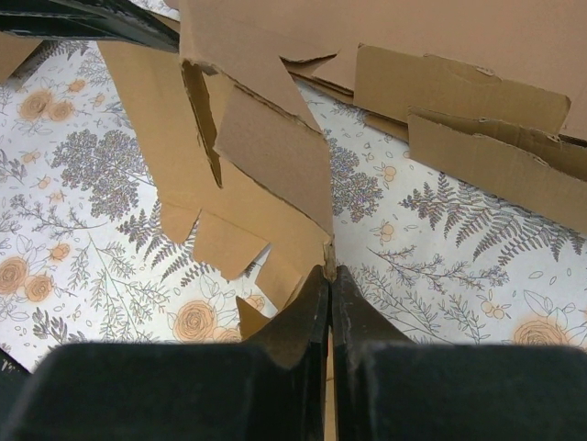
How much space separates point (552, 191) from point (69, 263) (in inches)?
17.63

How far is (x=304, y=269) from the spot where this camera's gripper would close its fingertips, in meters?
0.198

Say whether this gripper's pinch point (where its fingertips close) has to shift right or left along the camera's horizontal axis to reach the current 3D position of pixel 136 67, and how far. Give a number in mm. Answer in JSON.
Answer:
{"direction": "left", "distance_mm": 121}

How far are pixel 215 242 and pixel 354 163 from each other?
154mm

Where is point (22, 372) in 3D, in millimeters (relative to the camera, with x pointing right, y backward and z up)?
(-249, -388, -141)

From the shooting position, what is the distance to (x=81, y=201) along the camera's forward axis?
17.68 inches

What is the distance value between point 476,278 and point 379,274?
0.268ft

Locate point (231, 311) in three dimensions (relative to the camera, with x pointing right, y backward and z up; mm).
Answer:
(-55, -361, -82)

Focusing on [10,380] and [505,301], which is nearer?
[505,301]

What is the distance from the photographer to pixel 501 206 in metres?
0.337

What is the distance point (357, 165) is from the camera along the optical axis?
0.385 metres

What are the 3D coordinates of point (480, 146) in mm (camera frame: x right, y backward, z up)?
(145, -296, 58)

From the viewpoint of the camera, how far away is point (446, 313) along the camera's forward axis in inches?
12.41

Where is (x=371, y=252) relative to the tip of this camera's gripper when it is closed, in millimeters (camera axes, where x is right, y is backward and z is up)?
(55, -202, -8)

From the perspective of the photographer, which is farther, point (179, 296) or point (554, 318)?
point (179, 296)

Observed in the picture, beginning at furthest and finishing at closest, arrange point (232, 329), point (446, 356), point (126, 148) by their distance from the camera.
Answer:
1. point (126, 148)
2. point (232, 329)
3. point (446, 356)

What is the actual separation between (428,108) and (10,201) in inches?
18.08

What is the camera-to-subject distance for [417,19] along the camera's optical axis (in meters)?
0.422

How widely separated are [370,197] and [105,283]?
0.884 ft

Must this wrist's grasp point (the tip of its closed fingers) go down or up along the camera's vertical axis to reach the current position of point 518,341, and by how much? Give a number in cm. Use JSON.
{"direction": "down", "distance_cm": 7.6}

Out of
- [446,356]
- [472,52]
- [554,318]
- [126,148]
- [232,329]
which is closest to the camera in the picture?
[446,356]

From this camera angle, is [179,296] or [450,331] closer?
[450,331]

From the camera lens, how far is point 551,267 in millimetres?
307

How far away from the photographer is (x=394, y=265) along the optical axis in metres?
0.341

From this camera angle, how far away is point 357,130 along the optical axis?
40.1cm

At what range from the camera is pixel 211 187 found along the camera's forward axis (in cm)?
36.0

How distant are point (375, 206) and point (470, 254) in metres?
0.095
